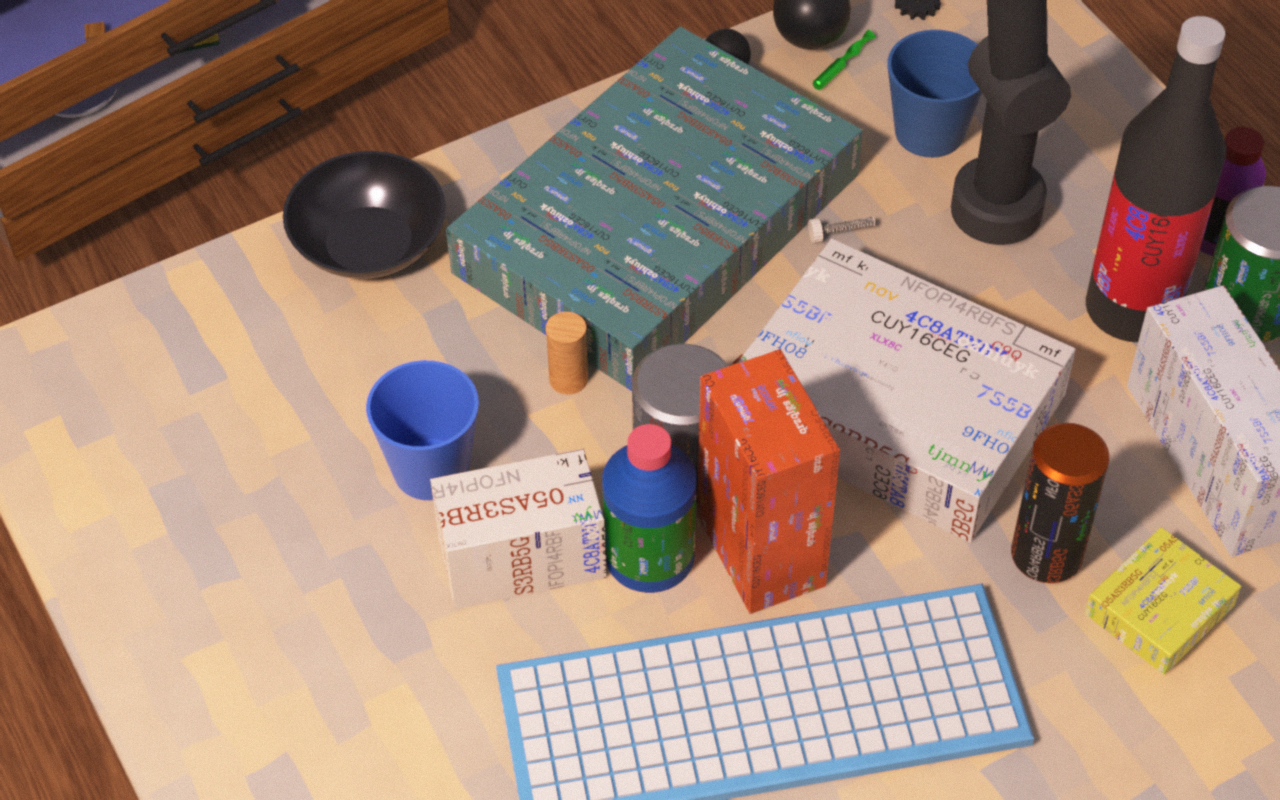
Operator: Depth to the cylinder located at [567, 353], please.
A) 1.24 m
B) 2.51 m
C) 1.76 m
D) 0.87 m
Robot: C
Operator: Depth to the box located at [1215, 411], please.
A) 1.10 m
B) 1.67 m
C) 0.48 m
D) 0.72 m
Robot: B
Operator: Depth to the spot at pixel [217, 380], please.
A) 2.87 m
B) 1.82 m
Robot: B
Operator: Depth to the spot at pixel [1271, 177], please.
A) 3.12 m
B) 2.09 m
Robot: A
